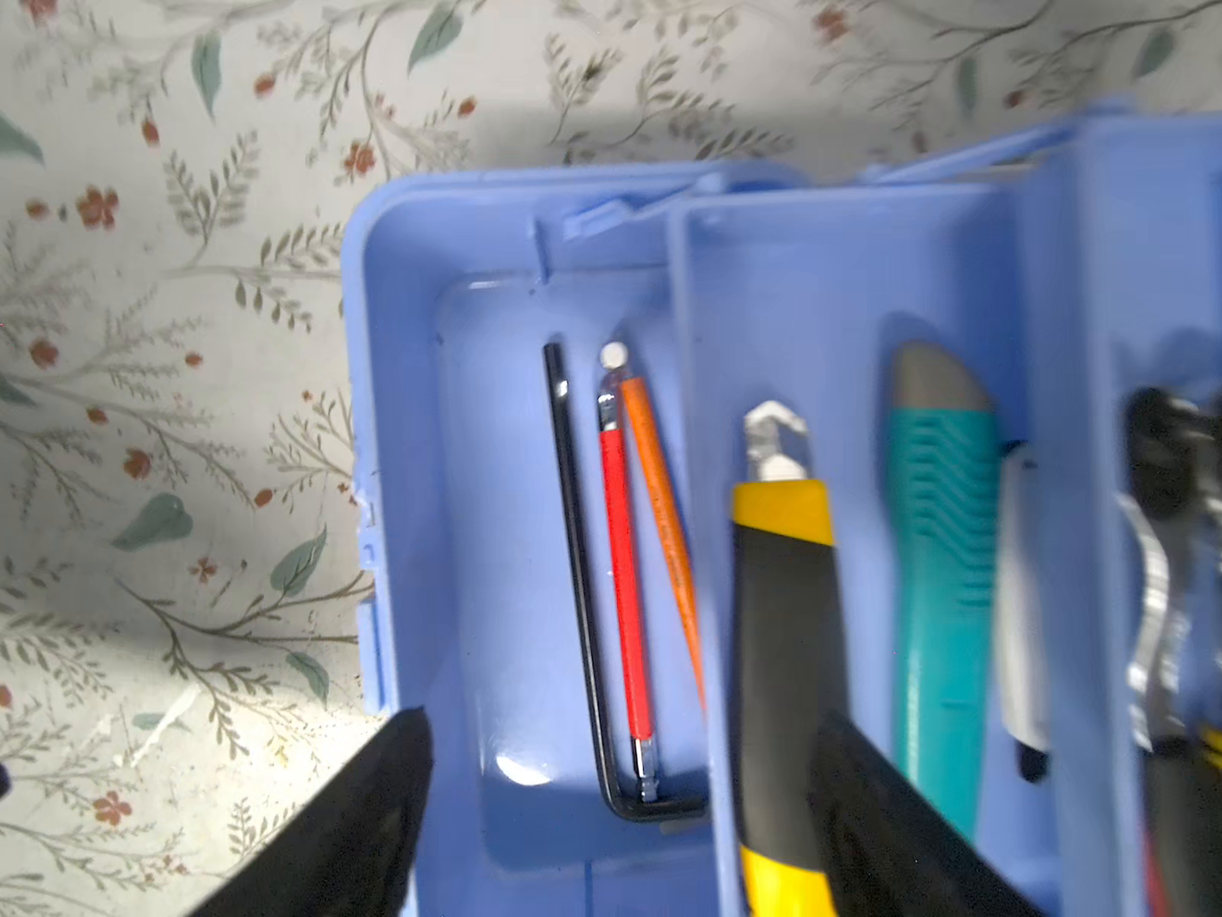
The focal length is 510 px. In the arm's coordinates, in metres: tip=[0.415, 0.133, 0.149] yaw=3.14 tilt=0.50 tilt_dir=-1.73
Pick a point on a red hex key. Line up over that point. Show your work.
Red hex key: at (625, 587)
Where the gripper would land: (589, 578)
Error right in the picture ~ 0.015 m
Error up in the picture ~ -0.003 m
Picture right, in the arm's axes = (cos(yaw), sin(yaw)) = (cos(3.14), sin(3.14)) = (-1.000, 0.002)
Picture up, in the arm's axes = (-sin(yaw), cos(yaw)) = (-0.002, -1.000)
Move = error right * picture right + error up * picture up = 0.015 * (-1.000, 0.002) + (-0.003) * (-0.002, -1.000) = (-0.015, 0.003) m
Goal = tip + move = (0.415, 0.133) + (-0.015, 0.003) = (0.400, 0.136) m
Distance to move = sqrt((-0.015)**2 + 0.003**2) = 0.015 m
Lined up before the move (within 0.02 m)? 0.015 < 0.02, so yes
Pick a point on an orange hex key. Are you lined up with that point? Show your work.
Orange hex key: at (665, 525)
Where the gripper would land: (589, 578)
Error right in the picture ~ 0.033 m
Error up in the picture ~ 0.022 m
Picture right, in the arm's axes = (cos(yaw), sin(yaw)) = (cos(3.14), sin(3.14)) = (-1.000, 0.002)
Picture up, in the arm's axes = (-sin(yaw), cos(yaw)) = (-0.002, -1.000)
Move = error right * picture right + error up * picture up = 0.033 * (-1.000, 0.002) + 0.022 * (-0.002, -1.000) = (-0.033, -0.022) m
Goal = tip + move = (0.415, 0.133) + (-0.033, -0.022) = (0.382, 0.111) m
Distance to move = sqrt((-0.033)**2 + (-0.022)**2) = 0.040 m
Lined up (within 0.02 m)? 0.040 >= 0.02, so no
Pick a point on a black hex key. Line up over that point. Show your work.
Black hex key: at (577, 555)
Where the gripper would land: (589, 578)
Error right in the picture ~ -0.005 m
Error up in the picture ~ 0.009 m
Picture right, in the arm's axes = (cos(yaw), sin(yaw)) = (cos(3.14), sin(3.14)) = (-1.000, 0.002)
Picture up, in the arm's axes = (-sin(yaw), cos(yaw)) = (-0.002, -1.000)
Move = error right * picture right + error up * picture up = -0.005 * (-1.000, 0.002) + 0.009 * (-0.002, -1.000) = (0.005, -0.009) m
Goal = tip + move = (0.415, 0.133) + (0.005, -0.009) = (0.420, 0.124) m
Distance to move = sqrt(0.005**2 + (-0.009)**2) = 0.010 m
Lined up before the move (within 0.02 m)? 0.010 < 0.02, so yes
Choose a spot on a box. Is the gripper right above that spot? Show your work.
Box: at (390, 318)
Where the gripper would land: (589, 578)
Error right in the picture ~ -0.068 m
Error up in the picture ~ 0.094 m
Picture right, in the arm's axes = (cos(yaw), sin(yaw)) = (cos(3.14), sin(3.14)) = (-1.000, 0.002)
Picture up, in the arm's axes = (-sin(yaw), cos(yaw)) = (-0.002, -1.000)
Move = error right * picture right + error up * picture up = -0.068 * (-1.000, 0.002) + 0.094 * (-0.002, -1.000) = (0.068, -0.094) m
Goal = tip + move = (0.415, 0.133) + (0.068, -0.094) = (0.483, 0.039) m
Distance to move = sqrt(0.068**2 + (-0.094)**2) = 0.116 m
Lined up (within 0.02 m)? 0.116 >= 0.02, so no
